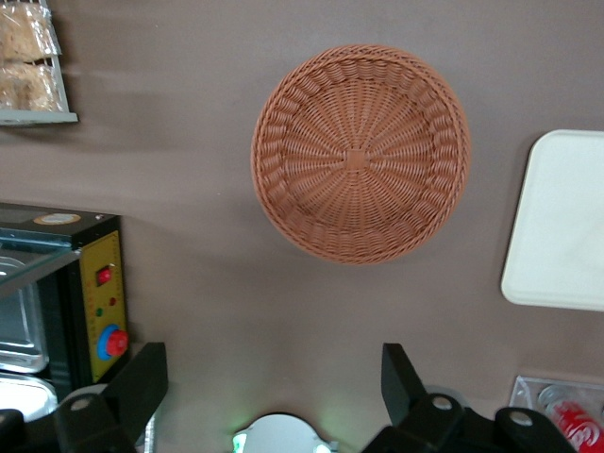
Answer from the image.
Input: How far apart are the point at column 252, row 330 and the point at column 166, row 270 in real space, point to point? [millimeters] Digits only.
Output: 183
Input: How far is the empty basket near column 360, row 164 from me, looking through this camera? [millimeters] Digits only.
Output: 533
